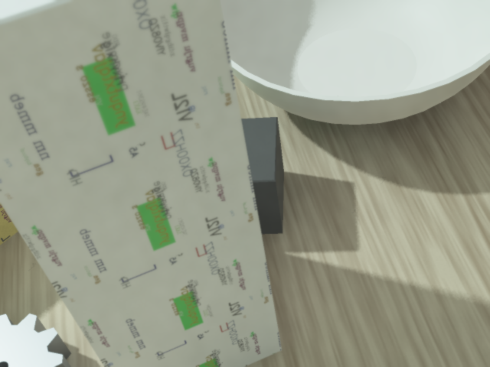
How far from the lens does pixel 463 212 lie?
0.340 m

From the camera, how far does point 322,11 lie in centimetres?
44.2

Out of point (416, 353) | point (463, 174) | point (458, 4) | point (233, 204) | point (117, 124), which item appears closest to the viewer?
point (117, 124)

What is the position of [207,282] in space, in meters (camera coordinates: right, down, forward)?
(-0.013, 0.035, 0.244)

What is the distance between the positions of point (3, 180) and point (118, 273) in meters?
0.058

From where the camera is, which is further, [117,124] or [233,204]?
[233,204]

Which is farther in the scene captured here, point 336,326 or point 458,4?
point 458,4

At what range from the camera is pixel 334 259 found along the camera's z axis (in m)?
0.331

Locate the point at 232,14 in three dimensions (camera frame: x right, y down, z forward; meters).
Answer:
(-0.008, -0.101, 0.409)

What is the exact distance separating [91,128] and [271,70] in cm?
24.8

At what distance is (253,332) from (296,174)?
112 mm

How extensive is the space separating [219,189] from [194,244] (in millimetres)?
25

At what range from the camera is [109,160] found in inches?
7.32

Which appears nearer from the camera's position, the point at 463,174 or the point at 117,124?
the point at 117,124

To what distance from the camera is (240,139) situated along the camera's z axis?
0.200 m

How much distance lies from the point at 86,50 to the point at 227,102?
4.4 centimetres

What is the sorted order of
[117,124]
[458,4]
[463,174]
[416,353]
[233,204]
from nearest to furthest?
[117,124]
[233,204]
[416,353]
[463,174]
[458,4]

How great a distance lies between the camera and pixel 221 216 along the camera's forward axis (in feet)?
0.726

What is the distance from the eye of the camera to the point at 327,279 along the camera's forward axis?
0.325m

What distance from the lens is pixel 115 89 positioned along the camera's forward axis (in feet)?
0.558

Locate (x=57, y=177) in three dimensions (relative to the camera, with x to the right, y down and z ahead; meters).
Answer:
(-0.050, -0.002, 0.183)

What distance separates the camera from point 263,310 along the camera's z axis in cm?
27.3

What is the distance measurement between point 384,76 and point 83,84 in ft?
0.887
